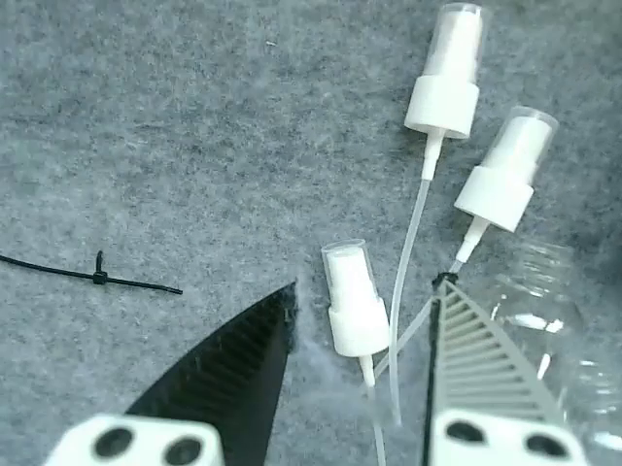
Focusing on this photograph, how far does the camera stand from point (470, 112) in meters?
0.15

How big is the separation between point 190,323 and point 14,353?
0.267 feet

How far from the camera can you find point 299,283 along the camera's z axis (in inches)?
7.03

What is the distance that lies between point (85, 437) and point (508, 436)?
0.233ft

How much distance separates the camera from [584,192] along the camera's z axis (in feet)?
0.54

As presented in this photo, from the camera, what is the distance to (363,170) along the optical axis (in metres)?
0.17

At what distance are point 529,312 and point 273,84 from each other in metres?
0.13

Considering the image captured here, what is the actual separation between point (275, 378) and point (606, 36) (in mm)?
162

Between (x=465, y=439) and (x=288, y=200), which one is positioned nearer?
(x=465, y=439)

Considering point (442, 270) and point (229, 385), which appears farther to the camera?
point (442, 270)

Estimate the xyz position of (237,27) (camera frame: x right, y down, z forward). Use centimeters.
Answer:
(-2.7, -7.5, 16.1)

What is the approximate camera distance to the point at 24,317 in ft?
0.62

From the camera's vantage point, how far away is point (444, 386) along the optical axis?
0.290 feet

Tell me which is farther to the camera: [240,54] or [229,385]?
[240,54]

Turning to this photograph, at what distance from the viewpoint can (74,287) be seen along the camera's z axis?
18.4 cm

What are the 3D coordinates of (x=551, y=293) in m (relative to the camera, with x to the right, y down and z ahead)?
(0.095, 0.024, 0.174)

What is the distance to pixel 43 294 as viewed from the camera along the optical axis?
0.19 m
